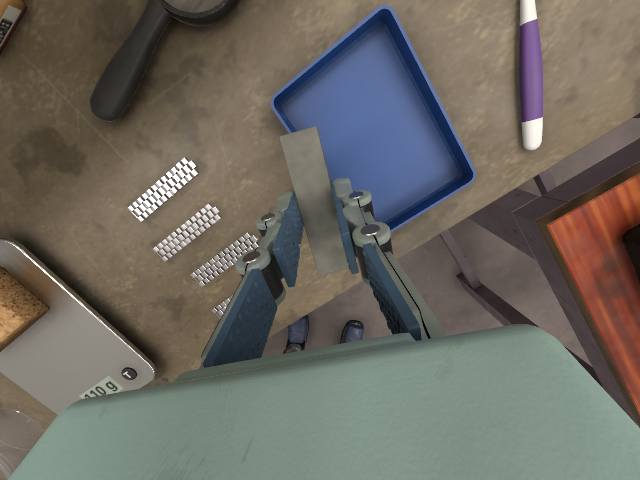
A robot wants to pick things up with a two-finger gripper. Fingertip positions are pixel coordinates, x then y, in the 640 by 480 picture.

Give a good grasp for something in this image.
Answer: [[414, 111], [442, 91]]

